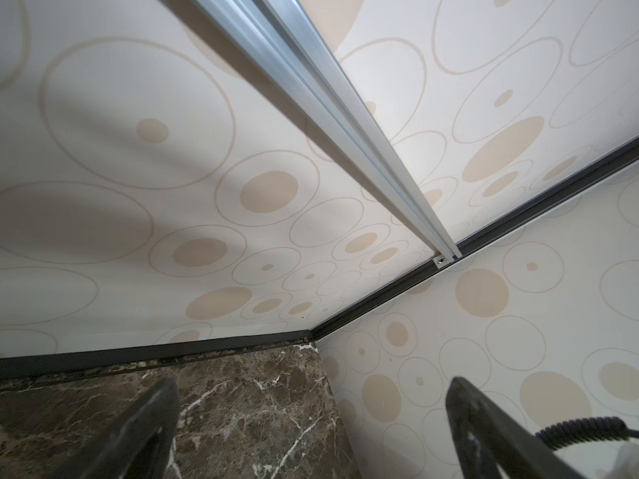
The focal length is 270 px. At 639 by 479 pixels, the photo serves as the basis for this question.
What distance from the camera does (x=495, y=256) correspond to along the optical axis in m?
0.637

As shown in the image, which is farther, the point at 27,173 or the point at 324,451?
the point at 324,451

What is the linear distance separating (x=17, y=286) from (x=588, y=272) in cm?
86.6

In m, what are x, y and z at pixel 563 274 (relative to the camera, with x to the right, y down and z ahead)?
(0.502, 0.068, 0.567)

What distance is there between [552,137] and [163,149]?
0.493m

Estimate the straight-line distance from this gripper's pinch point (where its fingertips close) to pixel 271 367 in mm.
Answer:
537

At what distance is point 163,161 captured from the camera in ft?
0.627

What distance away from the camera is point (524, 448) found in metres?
0.065

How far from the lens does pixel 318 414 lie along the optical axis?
619 mm

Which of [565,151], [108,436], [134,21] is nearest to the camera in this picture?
[108,436]

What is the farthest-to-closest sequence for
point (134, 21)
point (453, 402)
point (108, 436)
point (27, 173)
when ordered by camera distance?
point (27, 173) → point (134, 21) → point (453, 402) → point (108, 436)

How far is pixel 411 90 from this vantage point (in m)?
0.222

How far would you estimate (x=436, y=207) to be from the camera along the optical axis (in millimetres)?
442

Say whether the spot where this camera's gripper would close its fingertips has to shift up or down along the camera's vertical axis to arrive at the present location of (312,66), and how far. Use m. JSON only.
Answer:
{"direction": "up", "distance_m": 0.135}

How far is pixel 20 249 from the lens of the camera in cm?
20.3

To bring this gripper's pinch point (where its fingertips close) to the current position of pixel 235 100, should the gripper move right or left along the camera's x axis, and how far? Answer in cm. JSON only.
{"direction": "left", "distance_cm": 5.4}

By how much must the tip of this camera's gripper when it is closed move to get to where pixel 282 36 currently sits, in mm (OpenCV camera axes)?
(-15, -138, 27)

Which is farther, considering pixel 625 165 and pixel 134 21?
pixel 625 165

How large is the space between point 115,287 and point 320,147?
26.5cm

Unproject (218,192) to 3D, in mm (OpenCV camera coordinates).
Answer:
(-91, -39, 237)

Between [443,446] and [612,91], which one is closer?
[612,91]

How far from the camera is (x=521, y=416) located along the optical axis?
1.822 feet

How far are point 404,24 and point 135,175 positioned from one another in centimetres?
20.9

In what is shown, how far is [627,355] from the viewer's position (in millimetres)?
499

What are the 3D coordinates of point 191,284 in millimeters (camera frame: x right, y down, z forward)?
(-169, 55, 349)

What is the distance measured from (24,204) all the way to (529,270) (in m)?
0.787

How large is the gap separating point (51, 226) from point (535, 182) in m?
0.697
